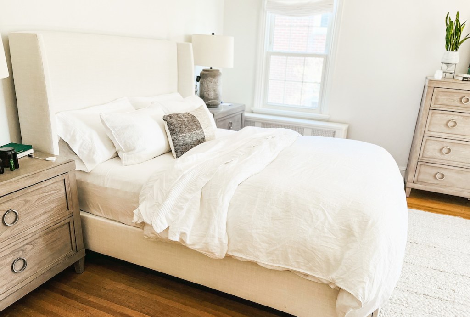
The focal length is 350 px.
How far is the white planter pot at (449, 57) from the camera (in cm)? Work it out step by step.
Edges: (441, 58), (459, 58)
Physical size ≈ 16.6 cm
Size in the image = 459 - 441 = 18 px
Depth = focal length · physical size / size in the image = 350 · 16.6 / 18 = 322.8 cm
